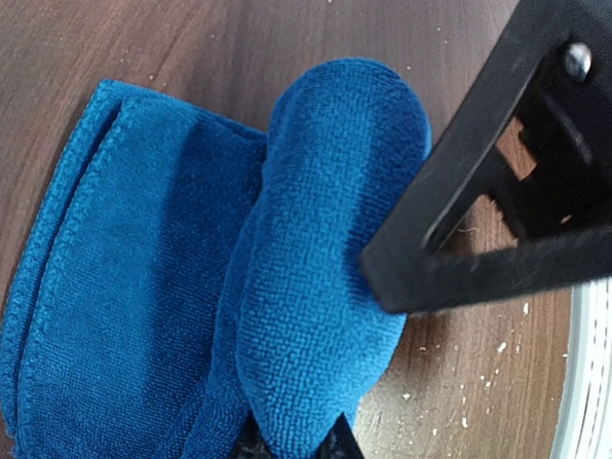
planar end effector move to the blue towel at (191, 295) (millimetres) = left by 36, then up by 22
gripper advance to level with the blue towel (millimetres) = 32
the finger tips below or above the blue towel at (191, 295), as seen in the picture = below
